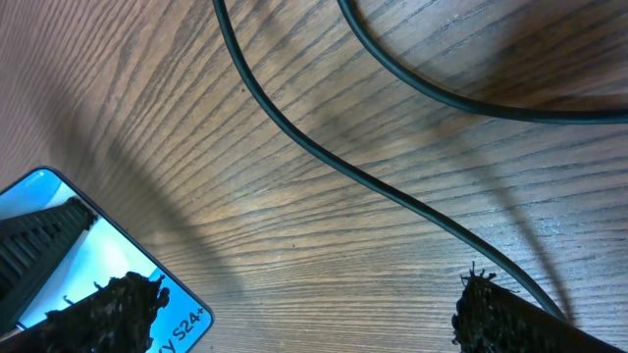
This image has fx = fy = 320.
Given the gripper's current pointing direction, how far ahead of the fingertips is the phone?
A. 9.3 cm
B. 2.5 cm
C. 1.3 cm
D. 4.8 cm

A

Does the phone appear on the right-hand side relative to the gripper?
A. No
B. Yes

A

